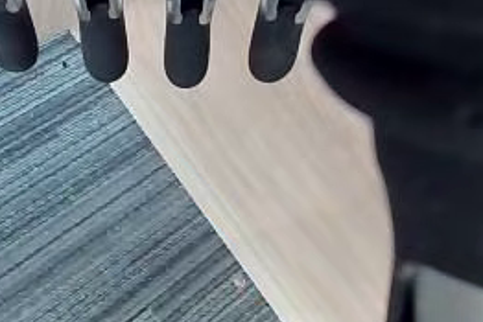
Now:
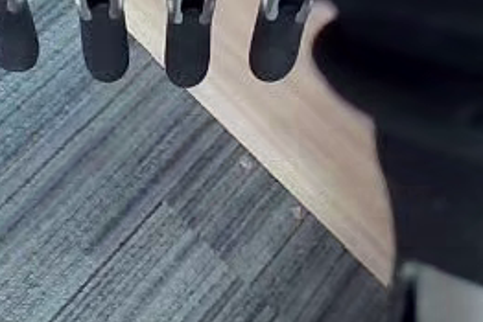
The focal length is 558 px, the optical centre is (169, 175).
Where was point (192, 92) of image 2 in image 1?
[192, 195]
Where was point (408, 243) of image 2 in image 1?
on the gripper
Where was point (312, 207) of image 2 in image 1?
out of view
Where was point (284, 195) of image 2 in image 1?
out of view
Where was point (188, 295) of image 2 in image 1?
out of view
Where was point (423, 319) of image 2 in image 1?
on the gripper
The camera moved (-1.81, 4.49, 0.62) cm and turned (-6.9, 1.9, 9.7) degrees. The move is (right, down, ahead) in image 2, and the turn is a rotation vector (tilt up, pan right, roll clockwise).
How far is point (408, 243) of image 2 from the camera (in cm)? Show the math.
In image 1: it moves with the camera, so can't triangulate
Depth by eye ≈ 6.2 cm
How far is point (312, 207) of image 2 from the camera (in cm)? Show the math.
In image 1: out of view, so can't triangulate
Depth by eye ≈ 64.3 cm
